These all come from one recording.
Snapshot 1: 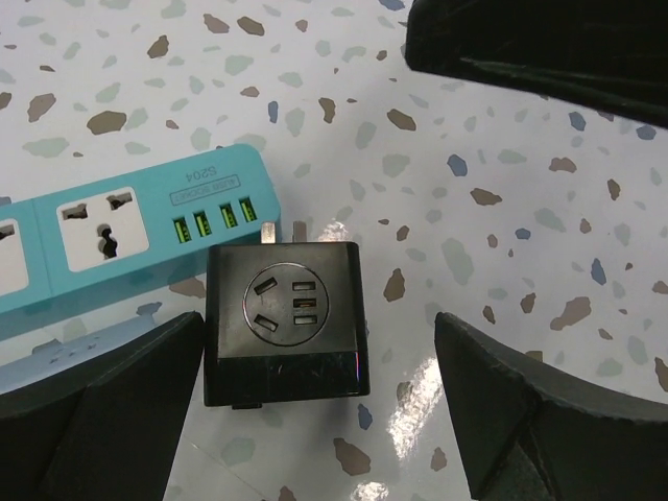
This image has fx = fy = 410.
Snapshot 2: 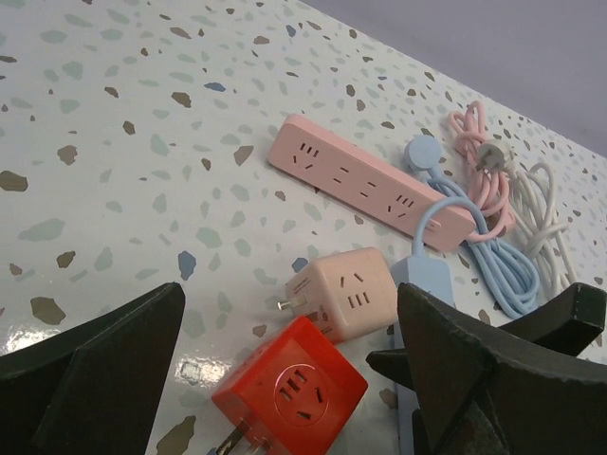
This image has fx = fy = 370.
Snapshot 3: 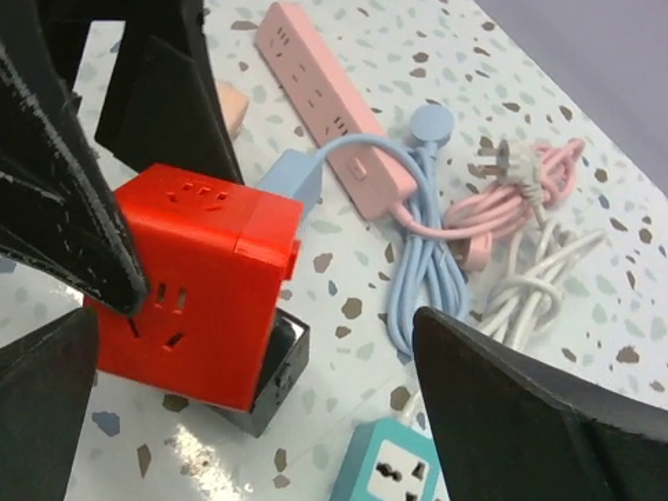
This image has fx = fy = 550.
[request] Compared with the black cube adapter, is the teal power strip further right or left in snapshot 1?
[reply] Left.
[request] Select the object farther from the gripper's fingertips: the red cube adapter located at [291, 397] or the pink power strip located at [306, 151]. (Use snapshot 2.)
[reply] The pink power strip.
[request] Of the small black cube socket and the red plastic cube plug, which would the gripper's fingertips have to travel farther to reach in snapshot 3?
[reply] The small black cube socket.
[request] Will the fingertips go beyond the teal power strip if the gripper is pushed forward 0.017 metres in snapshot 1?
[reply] No.
